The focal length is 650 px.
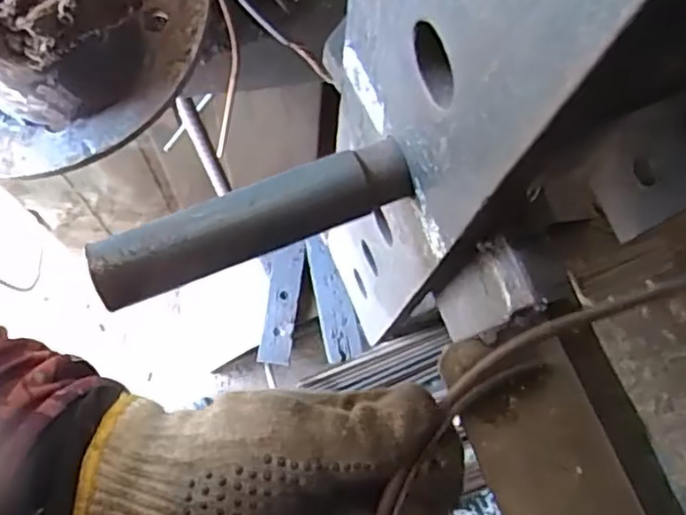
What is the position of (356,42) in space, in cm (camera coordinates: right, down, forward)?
(0.7, -10.5, 31.8)

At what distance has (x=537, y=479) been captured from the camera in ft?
0.808

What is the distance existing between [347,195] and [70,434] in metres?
0.159

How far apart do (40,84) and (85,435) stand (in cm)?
21.3

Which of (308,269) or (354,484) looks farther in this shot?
(308,269)

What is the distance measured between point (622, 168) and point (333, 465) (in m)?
0.545

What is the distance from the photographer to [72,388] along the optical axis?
254mm

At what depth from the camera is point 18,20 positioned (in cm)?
30.5

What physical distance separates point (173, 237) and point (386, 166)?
4.19 inches

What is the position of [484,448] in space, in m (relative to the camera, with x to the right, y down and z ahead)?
(0.054, 0.073, 0.250)

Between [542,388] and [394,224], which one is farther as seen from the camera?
[394,224]

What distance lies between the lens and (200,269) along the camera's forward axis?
30.5cm

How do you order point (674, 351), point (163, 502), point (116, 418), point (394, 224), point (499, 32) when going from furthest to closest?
point (674, 351), point (394, 224), point (116, 418), point (163, 502), point (499, 32)

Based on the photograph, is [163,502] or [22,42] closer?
[163,502]

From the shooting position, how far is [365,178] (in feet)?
1.013

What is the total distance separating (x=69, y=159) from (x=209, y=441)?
9.62 inches

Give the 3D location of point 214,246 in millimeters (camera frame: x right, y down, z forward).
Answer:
(-60, -5, 301)

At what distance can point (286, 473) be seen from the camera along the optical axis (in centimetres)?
22.0

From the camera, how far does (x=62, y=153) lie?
39.6cm

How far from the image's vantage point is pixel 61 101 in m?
0.375

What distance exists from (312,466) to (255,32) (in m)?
0.396

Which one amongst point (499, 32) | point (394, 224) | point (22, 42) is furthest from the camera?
point (394, 224)

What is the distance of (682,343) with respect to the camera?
125.7 centimetres
